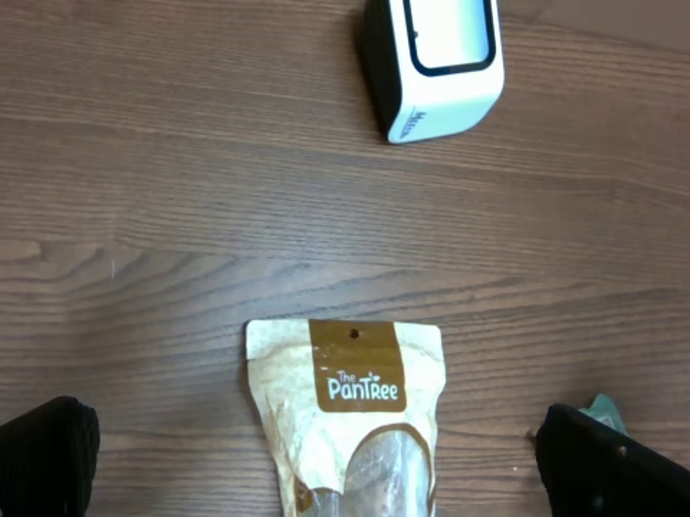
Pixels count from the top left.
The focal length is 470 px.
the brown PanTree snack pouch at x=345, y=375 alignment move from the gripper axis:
21 mm to the right, then 136 mm down
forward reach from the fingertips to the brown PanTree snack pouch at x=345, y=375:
178 mm
